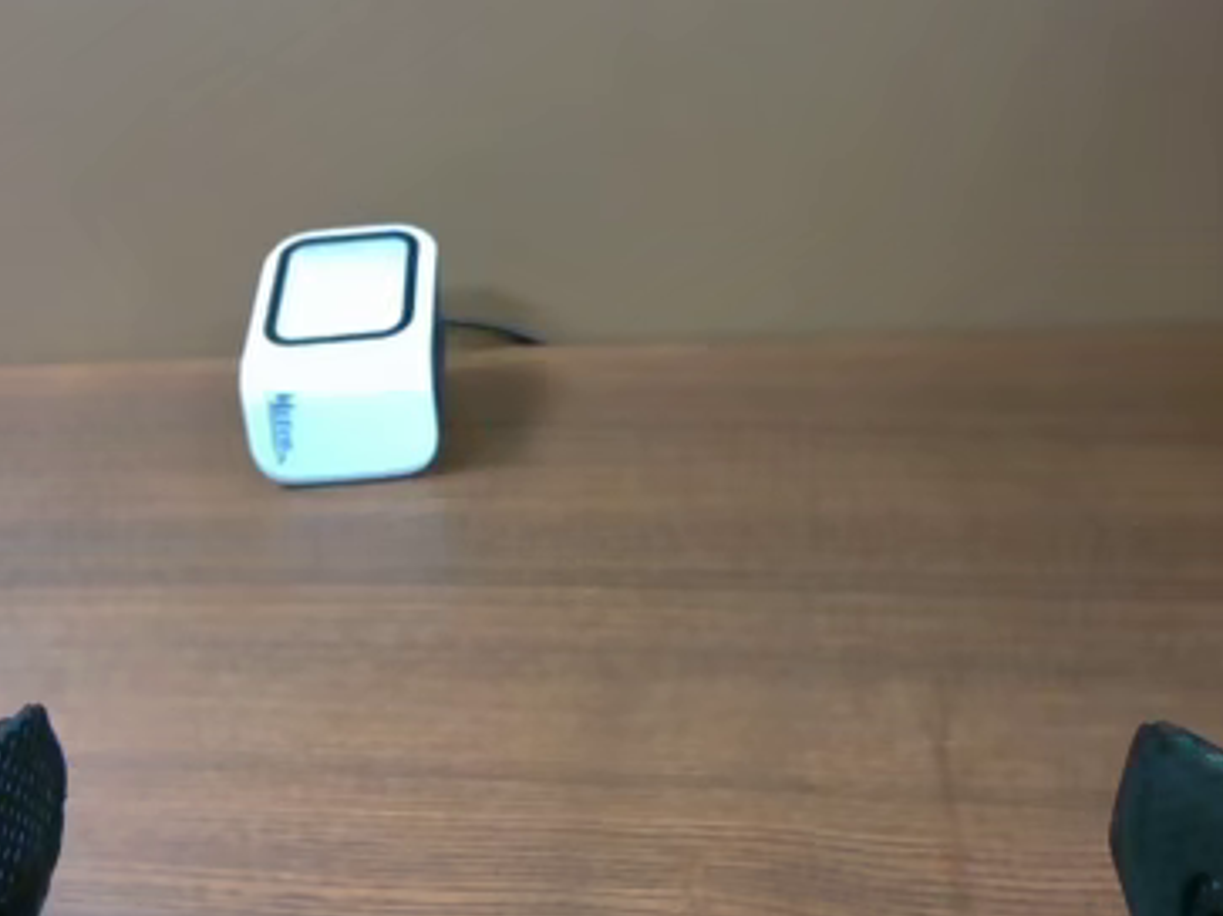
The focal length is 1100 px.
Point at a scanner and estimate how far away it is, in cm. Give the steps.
Pixel: (345, 355)
Endpoints: (240, 355), (443, 355)
Size in the image = 443 - 240 = 203 px
True size ~ 9.5 cm
Distance from the camera = focal length * true size / size in the image = 1100 * 9.5 / 203 = 51.5 cm
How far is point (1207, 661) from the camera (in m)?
0.366
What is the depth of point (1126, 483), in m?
0.466
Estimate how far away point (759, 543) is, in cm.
44.9
